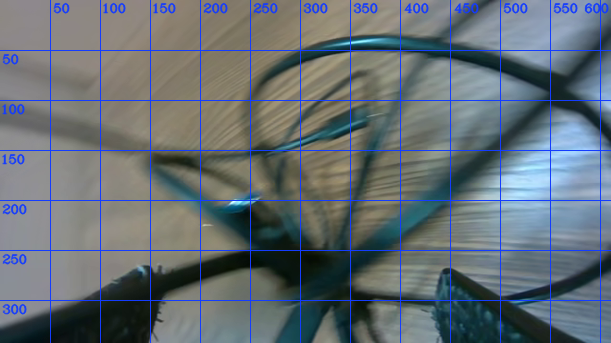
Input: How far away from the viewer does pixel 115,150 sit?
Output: About 67.1 centimetres
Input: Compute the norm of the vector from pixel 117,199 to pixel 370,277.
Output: About 59.2 centimetres
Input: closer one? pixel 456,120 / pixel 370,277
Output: Pixel 456,120
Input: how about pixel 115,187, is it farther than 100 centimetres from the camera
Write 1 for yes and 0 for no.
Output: 0
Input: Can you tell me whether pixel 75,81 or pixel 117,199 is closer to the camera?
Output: Pixel 117,199
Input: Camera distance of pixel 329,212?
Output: About 27.6 centimetres
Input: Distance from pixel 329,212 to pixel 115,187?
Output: About 56.7 centimetres
